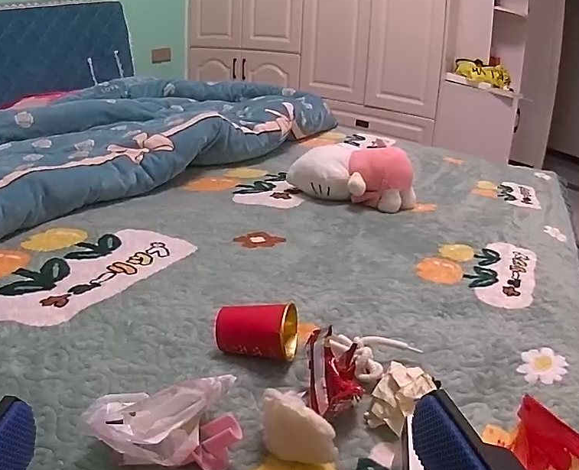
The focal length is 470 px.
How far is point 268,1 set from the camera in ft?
8.294

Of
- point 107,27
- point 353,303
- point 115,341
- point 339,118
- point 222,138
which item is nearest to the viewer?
point 115,341

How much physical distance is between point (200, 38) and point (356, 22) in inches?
41.02

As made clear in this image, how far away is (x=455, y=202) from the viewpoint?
1.048 metres

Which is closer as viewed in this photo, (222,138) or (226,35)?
(222,138)

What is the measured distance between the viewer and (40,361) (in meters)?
0.450

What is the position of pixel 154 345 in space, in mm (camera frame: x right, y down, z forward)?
(-153, 125, 510)

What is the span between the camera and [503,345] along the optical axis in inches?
21.57

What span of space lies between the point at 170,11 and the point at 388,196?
2318 mm

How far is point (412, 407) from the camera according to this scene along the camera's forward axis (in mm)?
397

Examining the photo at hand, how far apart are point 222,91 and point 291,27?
3.483 feet

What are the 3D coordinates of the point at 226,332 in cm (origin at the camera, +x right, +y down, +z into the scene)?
(-6.8, 10.5, 49.7)

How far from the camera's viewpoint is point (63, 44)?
1.982 metres

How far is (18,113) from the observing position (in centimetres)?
108.2

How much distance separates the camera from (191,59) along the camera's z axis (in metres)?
2.908

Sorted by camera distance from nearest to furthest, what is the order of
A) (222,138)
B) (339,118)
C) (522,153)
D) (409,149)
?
(222,138), (409,149), (339,118), (522,153)

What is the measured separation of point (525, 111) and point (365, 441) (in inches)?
148.92

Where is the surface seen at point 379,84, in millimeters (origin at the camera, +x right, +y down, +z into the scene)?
(500, -809, 2421)

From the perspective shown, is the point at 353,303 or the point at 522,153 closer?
the point at 353,303

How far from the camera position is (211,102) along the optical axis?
66.40 inches

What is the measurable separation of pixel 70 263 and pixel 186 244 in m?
0.196

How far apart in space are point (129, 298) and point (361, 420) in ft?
1.128

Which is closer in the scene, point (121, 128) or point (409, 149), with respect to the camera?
point (121, 128)
